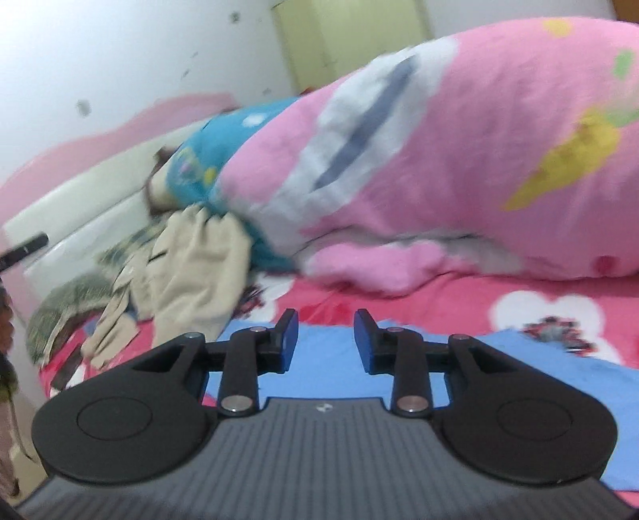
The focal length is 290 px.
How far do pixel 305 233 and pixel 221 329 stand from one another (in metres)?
0.228

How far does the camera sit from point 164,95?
1.238m

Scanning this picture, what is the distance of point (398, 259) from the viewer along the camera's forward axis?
45.9 centimetres

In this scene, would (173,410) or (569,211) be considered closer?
(173,410)

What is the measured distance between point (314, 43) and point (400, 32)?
0.630 metres

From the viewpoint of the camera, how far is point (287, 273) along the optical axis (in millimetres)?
592

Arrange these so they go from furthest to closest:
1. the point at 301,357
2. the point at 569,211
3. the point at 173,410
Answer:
1. the point at 301,357
2. the point at 569,211
3. the point at 173,410

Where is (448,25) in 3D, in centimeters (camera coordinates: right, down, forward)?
(93.1, -165.0, 164.7)

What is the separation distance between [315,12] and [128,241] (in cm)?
191.9

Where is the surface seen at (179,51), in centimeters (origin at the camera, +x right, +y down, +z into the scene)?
(-80.7, -107.9, 126.1)

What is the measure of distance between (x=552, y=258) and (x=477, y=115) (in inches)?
8.91

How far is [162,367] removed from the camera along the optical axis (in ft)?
0.232

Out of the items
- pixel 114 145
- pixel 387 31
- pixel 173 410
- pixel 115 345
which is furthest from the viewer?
pixel 387 31

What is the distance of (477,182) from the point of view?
342 mm

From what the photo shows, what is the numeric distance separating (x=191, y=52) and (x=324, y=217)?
5.089 feet

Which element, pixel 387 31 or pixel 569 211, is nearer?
pixel 569 211

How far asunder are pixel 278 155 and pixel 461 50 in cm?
32.2

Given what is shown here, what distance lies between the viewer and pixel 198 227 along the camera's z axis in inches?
24.35

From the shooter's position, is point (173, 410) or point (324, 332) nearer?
point (173, 410)

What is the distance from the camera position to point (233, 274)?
1.809ft

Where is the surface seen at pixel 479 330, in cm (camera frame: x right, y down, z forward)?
(20.5, 11.4, 34.7)

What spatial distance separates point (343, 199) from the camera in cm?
46.5

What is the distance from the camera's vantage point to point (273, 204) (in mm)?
499
